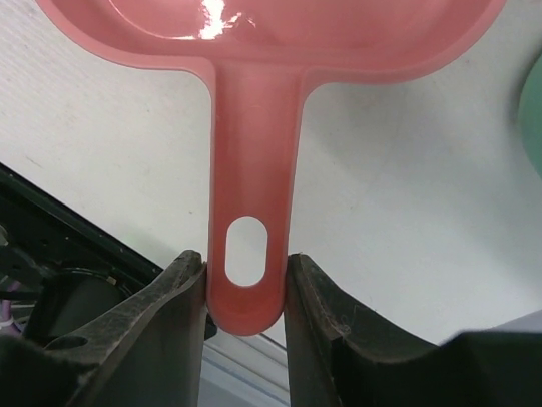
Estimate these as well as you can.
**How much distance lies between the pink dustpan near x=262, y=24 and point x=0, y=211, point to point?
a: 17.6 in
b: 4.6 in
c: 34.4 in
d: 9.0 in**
d

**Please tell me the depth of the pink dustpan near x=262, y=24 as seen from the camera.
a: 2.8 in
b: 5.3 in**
b

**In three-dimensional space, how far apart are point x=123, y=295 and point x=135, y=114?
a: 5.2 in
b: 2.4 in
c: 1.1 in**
a

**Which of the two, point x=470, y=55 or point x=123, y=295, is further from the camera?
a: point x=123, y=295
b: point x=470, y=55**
a

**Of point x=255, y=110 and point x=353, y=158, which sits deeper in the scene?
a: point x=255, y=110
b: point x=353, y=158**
b

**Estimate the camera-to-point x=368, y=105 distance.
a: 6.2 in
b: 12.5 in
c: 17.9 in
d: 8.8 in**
d

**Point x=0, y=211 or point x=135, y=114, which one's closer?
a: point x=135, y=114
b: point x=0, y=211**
a

